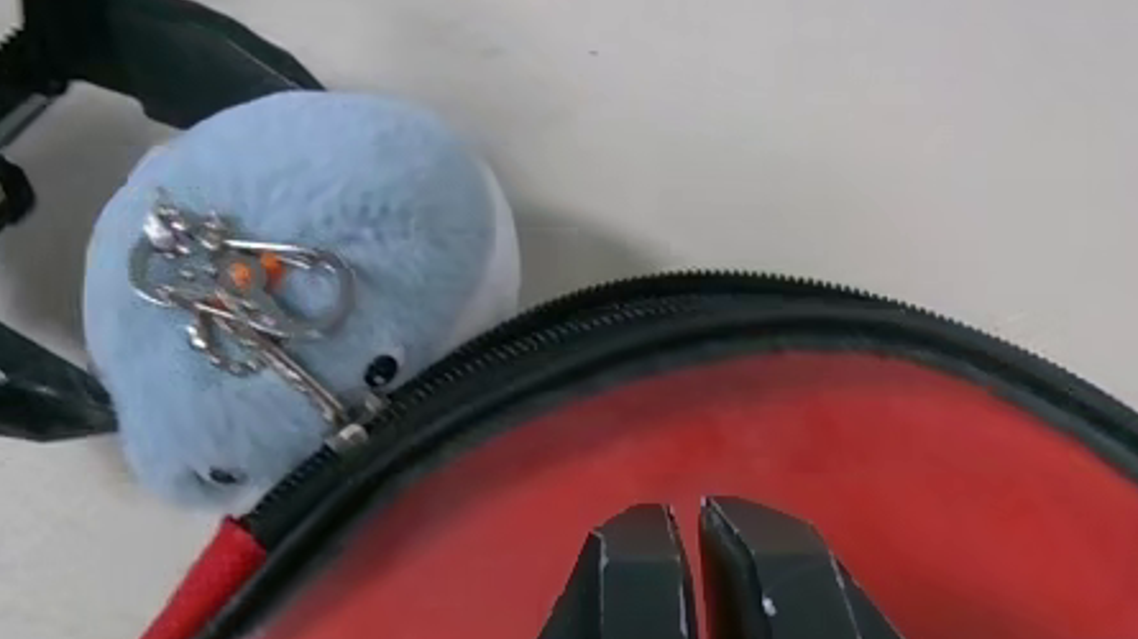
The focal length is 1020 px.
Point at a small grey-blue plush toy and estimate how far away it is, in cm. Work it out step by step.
Location: (303, 251)
Endpoints: (108, 387), (466, 149)
Size in pixels = √((466 − 108)² + (387 − 149)²) = 430 px
Real size ≈ 6.4 cm
Distance from the camera = focal length × real size ÷ size in pixels = 1020 × 6.4 ÷ 430 = 15.2 cm
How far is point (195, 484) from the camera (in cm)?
15.0
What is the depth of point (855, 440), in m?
0.141
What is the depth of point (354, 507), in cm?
13.1
